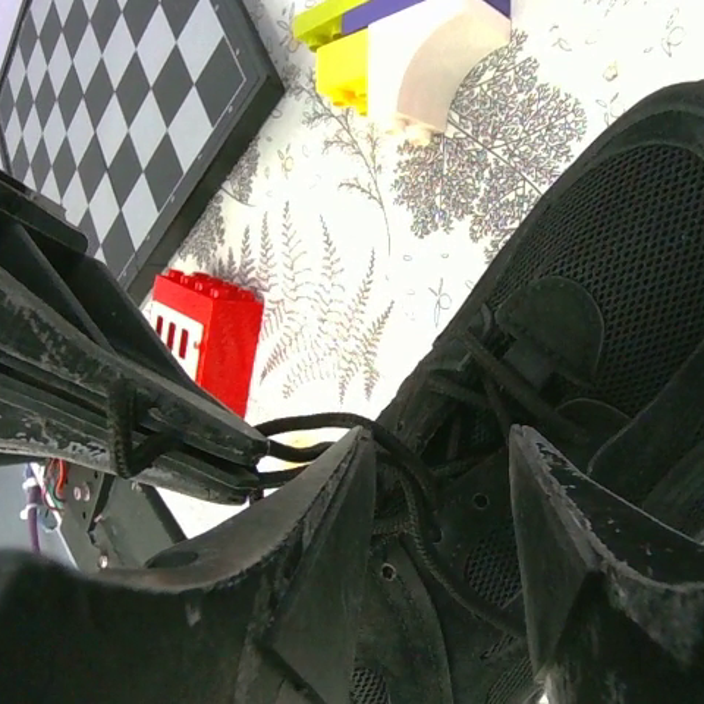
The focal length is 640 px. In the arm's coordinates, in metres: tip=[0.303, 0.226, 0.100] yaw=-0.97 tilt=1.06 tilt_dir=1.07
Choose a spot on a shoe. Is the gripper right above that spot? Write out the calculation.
Shoe: pixel (647, 336)
Going straight down, the gripper lands at: (489, 430)
Error right in the image: about 0.038 m
Error up in the image: about 0.024 m
Image right, in the arm's axes = (cos(yaw), sin(yaw)) = (cos(-0.97), sin(-0.97)) = (0.565, -0.825)
Image up, in the arm's axes = (-sin(yaw), cos(yaw)) = (0.825, 0.565)
Move = error right * image right + error up * image up = 0.038 * (0.565, -0.825) + 0.024 * (0.825, 0.565) = (0.041, -0.018) m
Goal = tip + move = (0.303, 0.226) + (0.041, -0.018) = (0.344, 0.208) m
Distance to move = sqrt(0.041^2 + (-0.018)^2) = 0.045 m
Lined up (within 0.02 m)? 0.045 >= 0.02, so no
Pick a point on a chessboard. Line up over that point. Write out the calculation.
Chessboard: pixel (138, 91)
Going straight down, the gripper lands at: (489, 430)
Error right in the image: about -0.304 m
Error up in the image: about 0.193 m
Image right, in the arm's axes = (cos(yaw), sin(yaw)) = (cos(-0.97), sin(-0.97)) = (0.565, -0.825)
Image up, in the arm's axes = (-sin(yaw), cos(yaw)) = (0.825, 0.565)
Move = error right * image right + error up * image up = -0.304 * (0.565, -0.825) + 0.193 * (0.825, 0.565) = (-0.013, 0.360) m
Goal = tip + move = (0.303, 0.226) + (-0.013, 0.360) = (0.290, 0.586) m
Distance to move = sqrt((-0.013)^2 + 0.360^2) = 0.360 m
Lined up already (within 0.02 m)? 0.360 >= 0.02, so no
